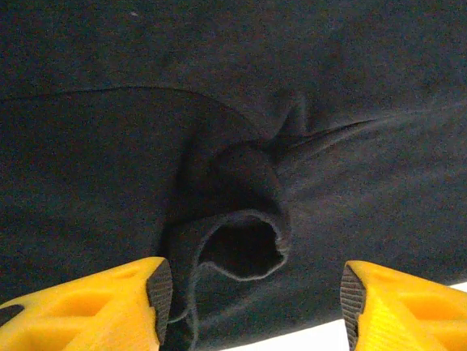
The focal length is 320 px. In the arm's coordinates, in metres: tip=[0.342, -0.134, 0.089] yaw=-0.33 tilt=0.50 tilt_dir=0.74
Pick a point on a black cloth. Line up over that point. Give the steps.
Black cloth: at (263, 124)
Going straight down, the gripper lands at: (225, 230)
Offset right in the image ≈ 0.020 m
Offset up in the image ≈ 0.050 m
Image right, in the arm's axes = (cos(yaw), sin(yaw)) = (cos(-0.33), sin(-0.33)) = (0.946, -0.324)
Image up, in the arm's axes = (-sin(yaw), cos(yaw)) = (0.324, 0.946)
Move = offset right * image right + offset up * image up = 0.020 * (0.946, -0.324) + 0.050 * (0.324, 0.946) = (0.035, 0.041) m
Target = tip + move = (0.342, -0.134) + (0.035, 0.041) = (0.377, -0.093) m
Distance to move = sqrt(0.035^2 + 0.041^2) = 0.054 m
Lined up to begin with (within 0.02 m)? 0.054 >= 0.02, so no
